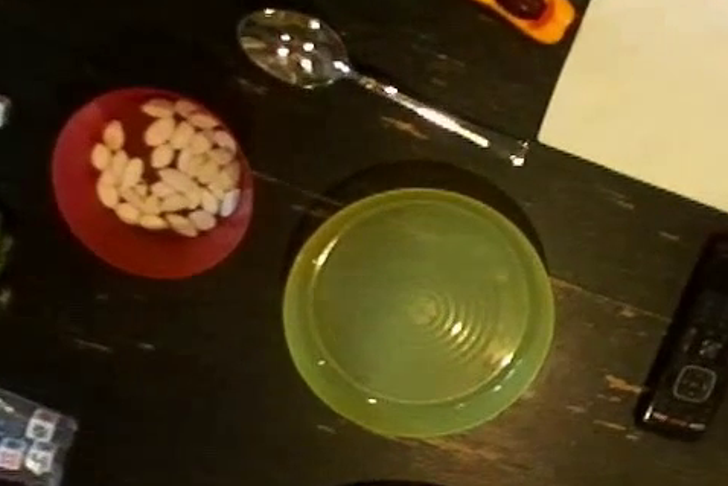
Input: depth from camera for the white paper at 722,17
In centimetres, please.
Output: 70.7 centimetres.
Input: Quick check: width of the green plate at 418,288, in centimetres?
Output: 18.8 centimetres.
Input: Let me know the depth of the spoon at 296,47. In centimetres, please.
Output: 69.9 centimetres.
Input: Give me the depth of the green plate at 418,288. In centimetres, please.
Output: 77.8 centimetres.
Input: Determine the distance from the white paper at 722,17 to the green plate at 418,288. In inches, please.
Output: 10.6 inches.
